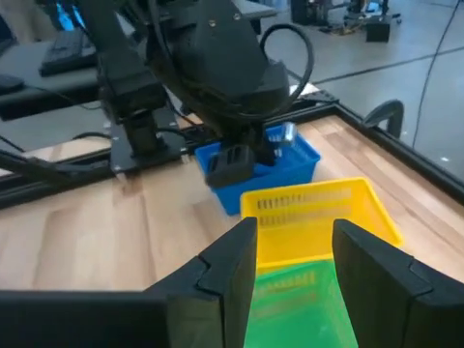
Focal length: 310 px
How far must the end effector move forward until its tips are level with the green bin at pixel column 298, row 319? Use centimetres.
13.8 centimeters

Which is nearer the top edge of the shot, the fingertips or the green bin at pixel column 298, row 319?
the fingertips

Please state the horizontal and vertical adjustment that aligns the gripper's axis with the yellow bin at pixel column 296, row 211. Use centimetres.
right 1.9 centimeters, then down 12.3 centimeters

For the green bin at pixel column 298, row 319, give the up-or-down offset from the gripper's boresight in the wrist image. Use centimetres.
down 18.0 centimeters

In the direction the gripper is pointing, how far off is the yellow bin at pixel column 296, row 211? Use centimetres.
25.4 centimeters

